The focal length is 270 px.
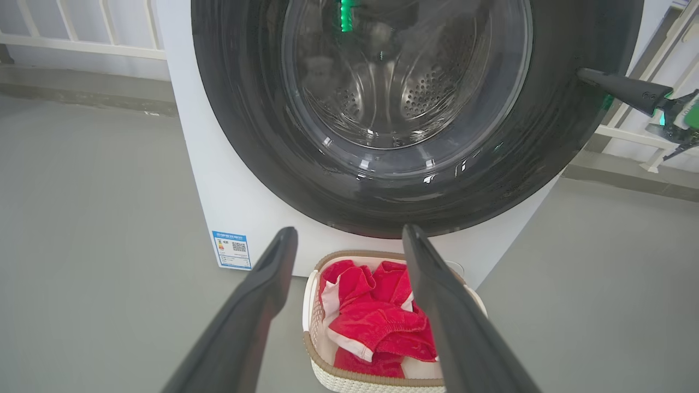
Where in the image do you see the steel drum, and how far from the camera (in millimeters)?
[381,93], 397 millimeters

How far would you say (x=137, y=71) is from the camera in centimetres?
125.0

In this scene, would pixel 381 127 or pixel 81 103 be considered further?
pixel 81 103

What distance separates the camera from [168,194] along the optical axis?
0.807 meters

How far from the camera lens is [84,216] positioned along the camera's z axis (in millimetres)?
698

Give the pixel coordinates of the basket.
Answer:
[314, 349]

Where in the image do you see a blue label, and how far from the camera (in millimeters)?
[232,250], 574 millimeters

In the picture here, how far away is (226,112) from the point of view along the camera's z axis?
1.159 ft

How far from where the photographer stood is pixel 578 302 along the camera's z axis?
0.717 metres

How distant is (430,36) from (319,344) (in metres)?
0.515

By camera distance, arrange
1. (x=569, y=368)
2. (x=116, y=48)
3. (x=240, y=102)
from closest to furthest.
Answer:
(x=240, y=102) < (x=569, y=368) < (x=116, y=48)

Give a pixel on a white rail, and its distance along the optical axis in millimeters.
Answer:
(81, 46), 1125 millimeters

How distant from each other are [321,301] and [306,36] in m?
0.458

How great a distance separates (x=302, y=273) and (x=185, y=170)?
2.015 ft

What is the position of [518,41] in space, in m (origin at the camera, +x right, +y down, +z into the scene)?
(0.200, -0.205, 0.309)

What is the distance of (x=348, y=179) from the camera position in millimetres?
429

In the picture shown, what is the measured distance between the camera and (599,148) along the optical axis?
1538 mm

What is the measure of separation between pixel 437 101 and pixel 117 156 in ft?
3.652

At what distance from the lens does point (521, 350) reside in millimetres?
574

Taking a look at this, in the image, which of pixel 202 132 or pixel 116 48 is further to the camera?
pixel 116 48

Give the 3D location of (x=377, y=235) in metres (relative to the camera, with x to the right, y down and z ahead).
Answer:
(0.047, 0.043, 0.479)
